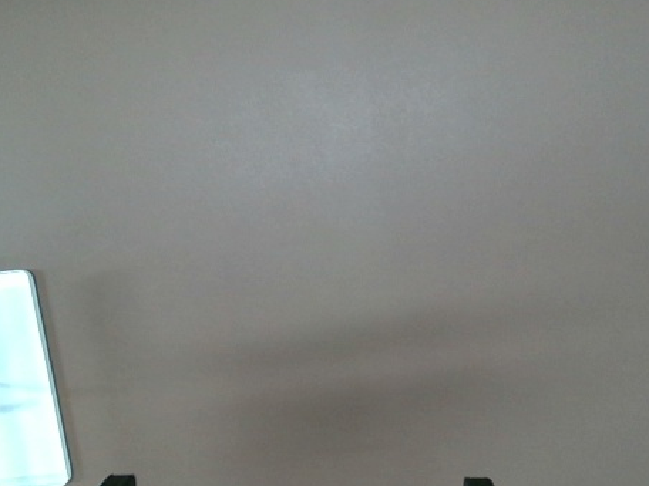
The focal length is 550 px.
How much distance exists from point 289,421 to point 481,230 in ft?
0.921

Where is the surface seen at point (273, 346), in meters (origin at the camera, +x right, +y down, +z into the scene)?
(-0.052, 0.108, 0.570)

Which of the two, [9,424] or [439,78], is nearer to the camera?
[439,78]

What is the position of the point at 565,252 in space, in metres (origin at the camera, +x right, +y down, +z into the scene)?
(0.242, 0.009, 0.546)

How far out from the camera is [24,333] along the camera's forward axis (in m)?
0.581

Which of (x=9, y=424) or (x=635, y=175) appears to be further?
(x=9, y=424)

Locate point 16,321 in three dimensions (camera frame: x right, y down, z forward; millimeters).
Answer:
(-325, 84, 581)

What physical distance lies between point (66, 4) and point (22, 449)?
465 millimetres

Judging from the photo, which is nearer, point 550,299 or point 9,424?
point 550,299

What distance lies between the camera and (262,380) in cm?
57.3

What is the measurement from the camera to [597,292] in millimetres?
547

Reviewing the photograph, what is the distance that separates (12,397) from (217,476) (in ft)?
0.775

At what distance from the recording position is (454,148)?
0.546 meters

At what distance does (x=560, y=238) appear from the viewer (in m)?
0.546

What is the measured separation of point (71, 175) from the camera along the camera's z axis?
0.570 metres

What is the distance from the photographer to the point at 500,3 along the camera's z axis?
0.535 meters

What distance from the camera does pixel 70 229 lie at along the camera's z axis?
574 mm

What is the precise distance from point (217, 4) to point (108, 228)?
24.6cm

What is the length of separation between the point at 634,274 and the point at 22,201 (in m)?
0.628

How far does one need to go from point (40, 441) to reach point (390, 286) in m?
0.413

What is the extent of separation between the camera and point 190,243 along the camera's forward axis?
1.863 feet
